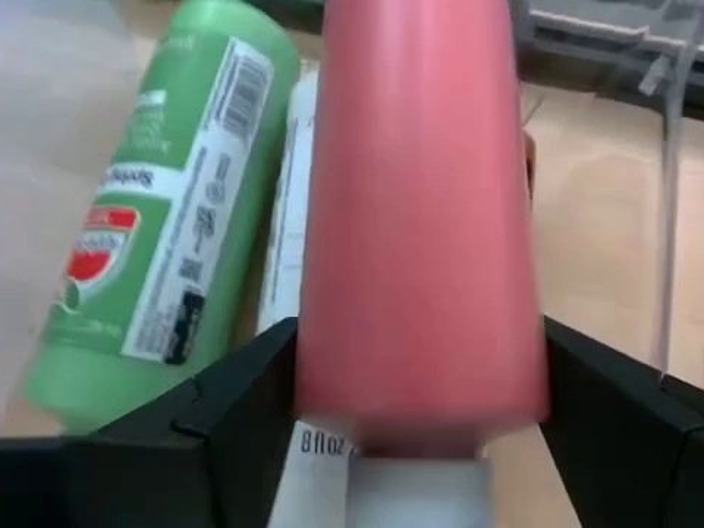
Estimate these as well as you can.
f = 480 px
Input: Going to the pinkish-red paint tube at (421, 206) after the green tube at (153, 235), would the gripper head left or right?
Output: right
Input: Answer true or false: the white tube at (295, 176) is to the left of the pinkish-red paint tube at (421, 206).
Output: true
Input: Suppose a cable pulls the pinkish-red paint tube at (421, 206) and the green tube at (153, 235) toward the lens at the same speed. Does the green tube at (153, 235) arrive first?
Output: no
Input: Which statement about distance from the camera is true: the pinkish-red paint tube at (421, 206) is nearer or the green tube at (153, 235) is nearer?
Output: the pinkish-red paint tube is nearer
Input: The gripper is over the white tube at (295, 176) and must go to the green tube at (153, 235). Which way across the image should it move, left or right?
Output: left
